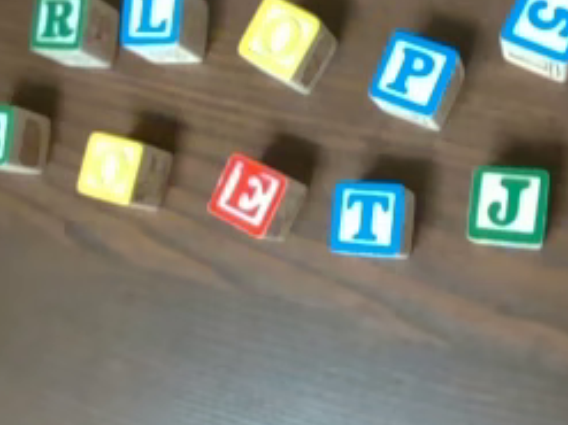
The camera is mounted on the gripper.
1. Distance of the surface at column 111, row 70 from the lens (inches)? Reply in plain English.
In this image, the depth of the surface at column 111, row 70 is roughly 15.7 in.
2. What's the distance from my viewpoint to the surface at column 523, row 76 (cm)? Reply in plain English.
The camera sees the surface at column 523, row 76 at a depth of 32.8 cm.
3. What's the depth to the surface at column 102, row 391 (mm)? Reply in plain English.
The distance from the camera to the surface at column 102, row 391 is 383 mm.
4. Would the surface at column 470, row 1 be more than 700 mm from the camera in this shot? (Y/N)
N
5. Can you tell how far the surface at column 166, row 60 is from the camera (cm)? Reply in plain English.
In camera coordinates, the surface at column 166, row 60 has a depth of 38.2 cm.
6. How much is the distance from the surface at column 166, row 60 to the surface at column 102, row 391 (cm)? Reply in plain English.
From the surface at column 166, row 60 to the surface at column 102, row 391 it is 17.2 cm.
